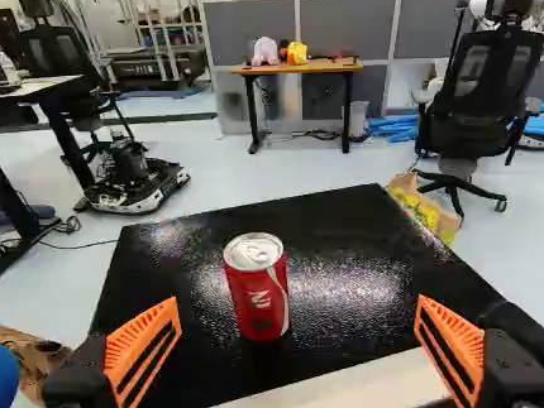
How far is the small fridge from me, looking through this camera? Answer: About 16.5 inches from the camera.
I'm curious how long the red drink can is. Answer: It comes to about 4.3 inches.
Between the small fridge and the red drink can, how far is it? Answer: It comes to 7.8 inches.
